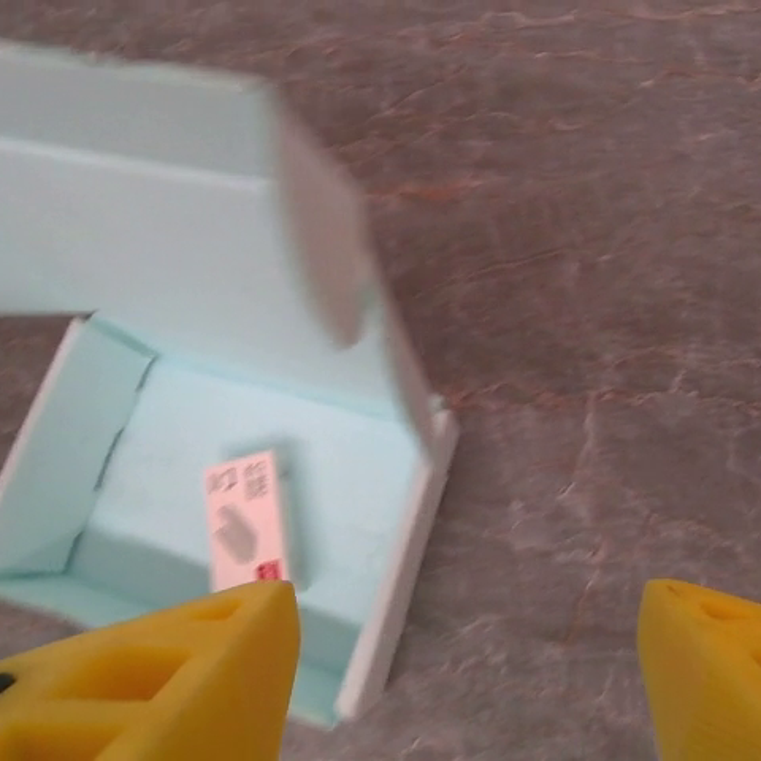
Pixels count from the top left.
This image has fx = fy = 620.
> Compute the distance along the gripper's forward axis from the finger tips to the paper box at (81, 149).
A) 6.4 cm B) 11.8 cm C) 3.4 cm D) 22.0 cm
A
> Is the gap between the fingertips and the small white tag smaller than 40 cm?
A) Yes B) No
A
> Vertically, in the gripper's view, how far is the paper box from the jaws' center line?
A) up 5.9 cm B) down 5.9 cm
A
> Compared with the jaws, is the paper box on the left or the right?
A) left B) right
A
